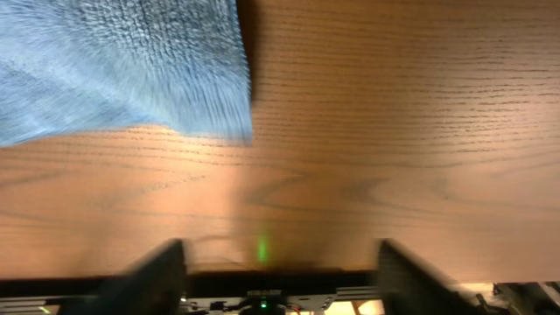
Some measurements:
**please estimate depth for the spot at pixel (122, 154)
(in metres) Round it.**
0.21 metres.

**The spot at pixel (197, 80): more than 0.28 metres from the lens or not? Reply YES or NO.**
NO.

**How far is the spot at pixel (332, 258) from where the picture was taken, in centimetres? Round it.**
36 centimetres.

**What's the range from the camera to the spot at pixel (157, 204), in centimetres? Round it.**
26 centimetres.

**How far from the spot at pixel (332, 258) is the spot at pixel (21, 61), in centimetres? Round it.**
35 centimetres.

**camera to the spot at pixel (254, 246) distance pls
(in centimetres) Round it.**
33 centimetres.

